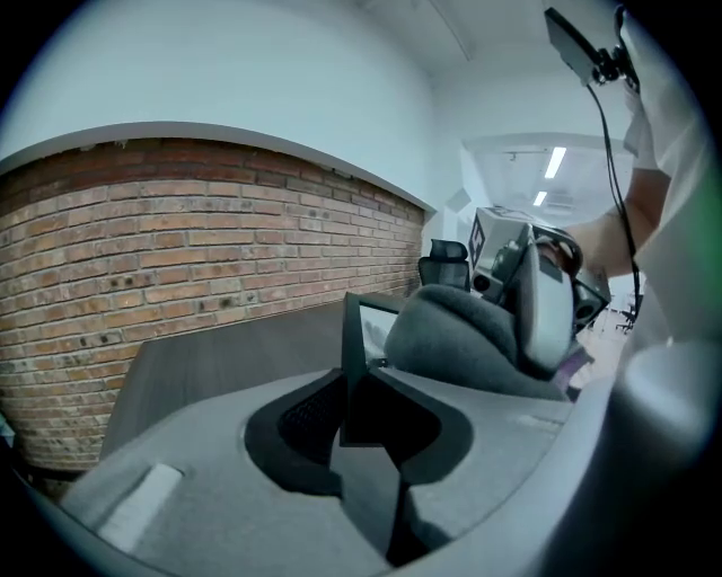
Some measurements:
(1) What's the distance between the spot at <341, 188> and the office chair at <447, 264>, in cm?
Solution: 99.7 cm.
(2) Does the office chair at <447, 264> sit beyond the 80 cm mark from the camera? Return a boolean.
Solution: True
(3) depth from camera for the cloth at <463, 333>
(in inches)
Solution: 3.3 in.
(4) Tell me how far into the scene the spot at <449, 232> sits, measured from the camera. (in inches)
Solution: 60.0 in.
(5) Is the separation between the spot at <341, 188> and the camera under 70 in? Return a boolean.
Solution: True
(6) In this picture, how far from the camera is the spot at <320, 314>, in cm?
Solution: 74.2 cm.
